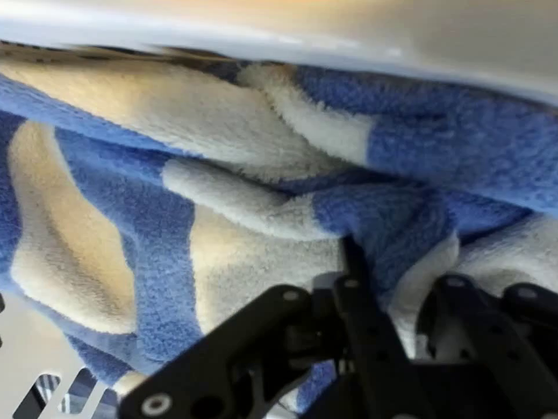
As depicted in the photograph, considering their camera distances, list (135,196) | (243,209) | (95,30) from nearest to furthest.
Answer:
1. (95,30)
2. (243,209)
3. (135,196)

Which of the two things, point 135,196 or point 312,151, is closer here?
point 312,151

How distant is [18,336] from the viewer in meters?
0.425

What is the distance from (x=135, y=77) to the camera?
0.452 feet

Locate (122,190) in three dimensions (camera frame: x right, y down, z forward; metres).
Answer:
(-0.064, -0.008, 0.178)

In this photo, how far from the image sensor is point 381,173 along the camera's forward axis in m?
0.134

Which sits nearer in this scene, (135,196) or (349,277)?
(349,277)

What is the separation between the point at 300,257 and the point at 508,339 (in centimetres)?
7.9

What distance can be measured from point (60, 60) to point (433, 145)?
0.386 feet

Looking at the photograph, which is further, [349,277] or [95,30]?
[349,277]

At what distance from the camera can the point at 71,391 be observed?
1.402 ft

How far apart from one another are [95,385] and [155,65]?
0.402 metres

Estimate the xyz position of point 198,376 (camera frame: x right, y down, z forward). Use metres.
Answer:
(-0.017, 0.035, 0.090)

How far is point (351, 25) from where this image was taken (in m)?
0.090

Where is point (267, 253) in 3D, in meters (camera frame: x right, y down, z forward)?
(-0.004, 0.017, 0.161)

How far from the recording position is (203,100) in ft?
0.442

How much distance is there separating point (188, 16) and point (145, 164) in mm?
78

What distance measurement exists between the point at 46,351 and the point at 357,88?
0.446 m

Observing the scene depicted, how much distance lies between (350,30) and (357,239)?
0.069 meters

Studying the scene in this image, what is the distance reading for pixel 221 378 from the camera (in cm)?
9.0

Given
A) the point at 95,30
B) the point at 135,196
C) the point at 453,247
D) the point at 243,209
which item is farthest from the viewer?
the point at 135,196

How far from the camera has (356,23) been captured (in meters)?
0.090

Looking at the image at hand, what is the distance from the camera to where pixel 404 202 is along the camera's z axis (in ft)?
0.427
